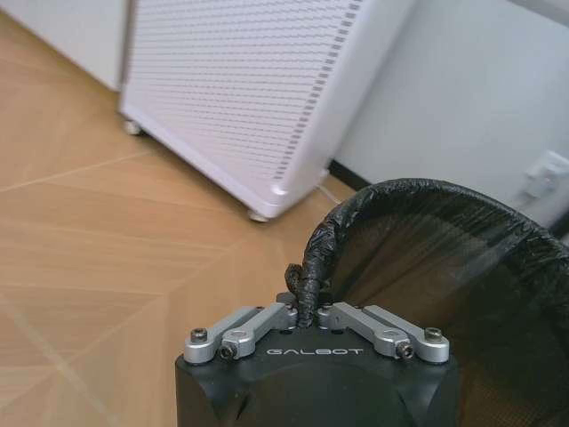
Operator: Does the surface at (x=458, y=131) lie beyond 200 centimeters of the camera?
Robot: No
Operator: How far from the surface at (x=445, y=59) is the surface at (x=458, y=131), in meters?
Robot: Best guess: 0.207 meters.
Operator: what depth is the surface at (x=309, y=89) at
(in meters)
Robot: 0.687 meters or so.
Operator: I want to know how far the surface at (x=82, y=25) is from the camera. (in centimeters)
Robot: Estimated at 92.7 centimeters.
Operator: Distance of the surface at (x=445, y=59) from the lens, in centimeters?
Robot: 98.5 centimeters or so.
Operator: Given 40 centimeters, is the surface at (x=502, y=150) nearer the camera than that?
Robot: No
